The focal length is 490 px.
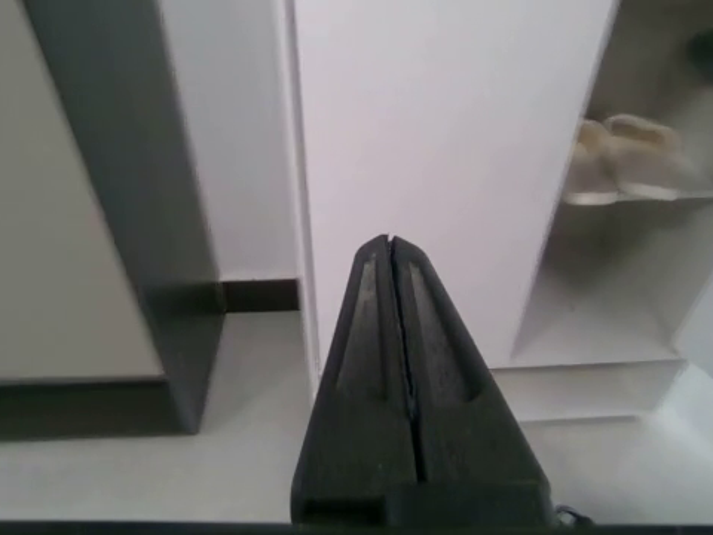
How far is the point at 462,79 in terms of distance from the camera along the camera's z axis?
0.371 m

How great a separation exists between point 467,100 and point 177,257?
15.72 inches

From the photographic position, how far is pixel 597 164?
0.537 meters

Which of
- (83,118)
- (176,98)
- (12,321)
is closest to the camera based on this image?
(83,118)

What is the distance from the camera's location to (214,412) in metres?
0.684

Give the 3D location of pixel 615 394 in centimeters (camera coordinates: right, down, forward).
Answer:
(35.0, 17.2, 65.5)

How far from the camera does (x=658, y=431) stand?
66.6 cm

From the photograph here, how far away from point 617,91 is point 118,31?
0.597 meters

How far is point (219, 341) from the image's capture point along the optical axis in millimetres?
789

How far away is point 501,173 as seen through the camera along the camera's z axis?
0.422 m

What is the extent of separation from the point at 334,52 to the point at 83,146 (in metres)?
0.217

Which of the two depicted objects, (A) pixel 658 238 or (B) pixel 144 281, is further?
(A) pixel 658 238

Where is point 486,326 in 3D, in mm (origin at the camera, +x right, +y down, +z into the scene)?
(144, 66, 542)

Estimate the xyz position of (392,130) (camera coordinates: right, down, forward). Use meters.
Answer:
(0.029, -0.110, 0.392)

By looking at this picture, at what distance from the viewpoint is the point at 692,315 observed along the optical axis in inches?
22.17

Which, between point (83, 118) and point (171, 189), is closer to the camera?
point (83, 118)

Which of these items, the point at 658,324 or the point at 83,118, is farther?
the point at 658,324

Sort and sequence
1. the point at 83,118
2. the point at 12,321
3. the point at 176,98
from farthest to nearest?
the point at 176,98 > the point at 12,321 > the point at 83,118

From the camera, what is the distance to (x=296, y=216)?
1.456 ft

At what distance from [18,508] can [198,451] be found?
21.4cm

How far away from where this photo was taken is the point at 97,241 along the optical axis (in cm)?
44.4

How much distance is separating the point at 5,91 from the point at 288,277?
1.616ft

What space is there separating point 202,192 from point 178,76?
0.537 ft
